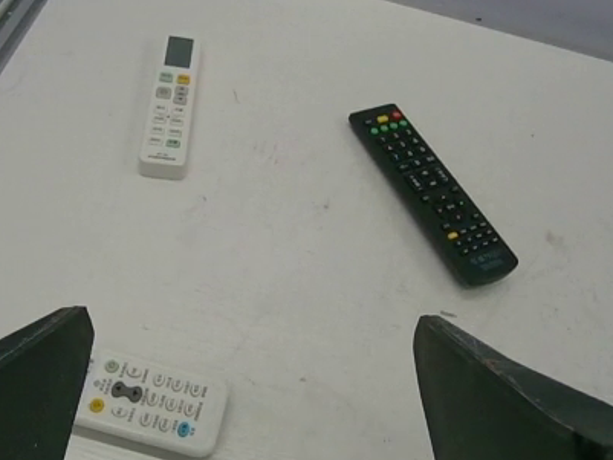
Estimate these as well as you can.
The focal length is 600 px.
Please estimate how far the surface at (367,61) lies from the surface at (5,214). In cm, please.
35.4
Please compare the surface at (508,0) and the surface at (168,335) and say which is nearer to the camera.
surface at (168,335)
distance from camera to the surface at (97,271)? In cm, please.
41.1
